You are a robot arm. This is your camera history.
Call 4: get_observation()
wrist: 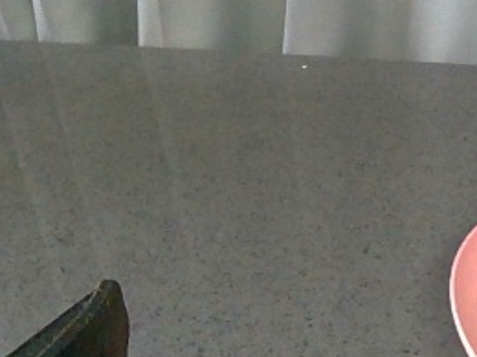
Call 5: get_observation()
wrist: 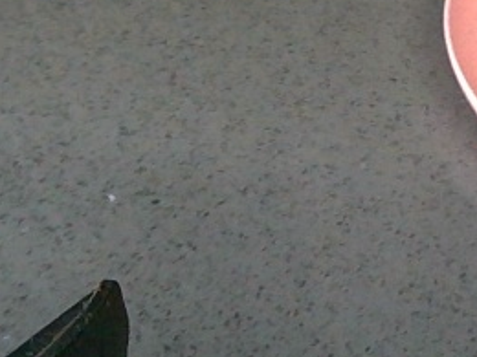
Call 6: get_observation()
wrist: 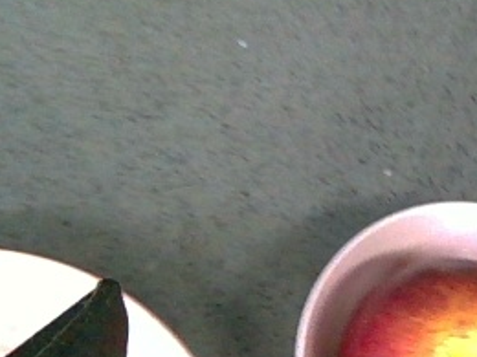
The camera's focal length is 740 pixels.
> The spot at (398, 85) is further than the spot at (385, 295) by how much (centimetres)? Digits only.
11.2
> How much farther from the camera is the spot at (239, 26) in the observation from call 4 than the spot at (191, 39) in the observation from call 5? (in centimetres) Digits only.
34.7
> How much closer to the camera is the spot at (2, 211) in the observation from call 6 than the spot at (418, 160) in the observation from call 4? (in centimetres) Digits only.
25.1
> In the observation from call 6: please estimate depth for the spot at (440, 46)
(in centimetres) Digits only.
35.6
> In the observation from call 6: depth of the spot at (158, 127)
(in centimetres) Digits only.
33.6
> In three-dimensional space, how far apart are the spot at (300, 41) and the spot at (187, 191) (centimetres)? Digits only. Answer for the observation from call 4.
24.7
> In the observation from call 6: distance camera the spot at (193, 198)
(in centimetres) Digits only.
31.6
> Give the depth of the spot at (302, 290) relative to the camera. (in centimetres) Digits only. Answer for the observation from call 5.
30.5
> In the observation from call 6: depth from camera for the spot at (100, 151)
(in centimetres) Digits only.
33.0
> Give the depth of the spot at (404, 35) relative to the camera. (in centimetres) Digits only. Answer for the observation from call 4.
71.5
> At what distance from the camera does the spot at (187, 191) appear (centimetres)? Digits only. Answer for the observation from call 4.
55.4
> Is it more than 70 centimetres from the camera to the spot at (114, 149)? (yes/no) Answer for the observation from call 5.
No
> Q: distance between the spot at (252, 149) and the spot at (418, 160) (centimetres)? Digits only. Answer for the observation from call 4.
13.5
